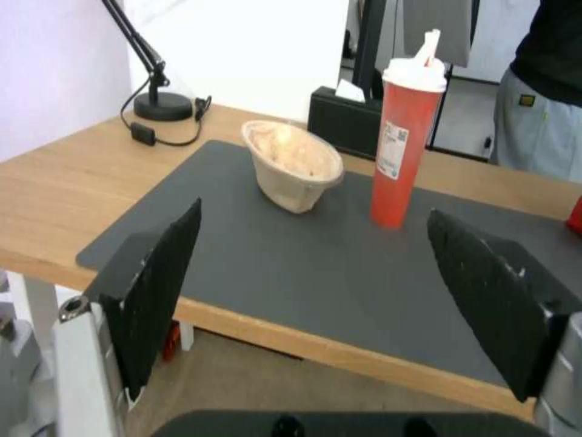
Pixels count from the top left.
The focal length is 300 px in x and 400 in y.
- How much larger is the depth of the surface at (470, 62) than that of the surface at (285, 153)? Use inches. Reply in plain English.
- I'd say 86.0in.
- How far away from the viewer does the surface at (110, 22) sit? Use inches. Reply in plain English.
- Roughly 37.3in from the viewpoint.
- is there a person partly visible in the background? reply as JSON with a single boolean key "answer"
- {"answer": true}
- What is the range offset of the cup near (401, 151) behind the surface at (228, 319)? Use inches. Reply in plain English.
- It's 4.8in deeper.
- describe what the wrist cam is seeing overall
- A wooden table with a dark grey mat on it, holding a pale oval bowl and a tall red cup with a white lid. A black lamp base with a cable sits at the back left, and a black box with white tissue sticking out is behind the mat. Black gripper fingers frame the left and right sides, and part of a person is visible at the top right.
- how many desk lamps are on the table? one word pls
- One
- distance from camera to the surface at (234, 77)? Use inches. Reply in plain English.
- Roughly 35.9in.
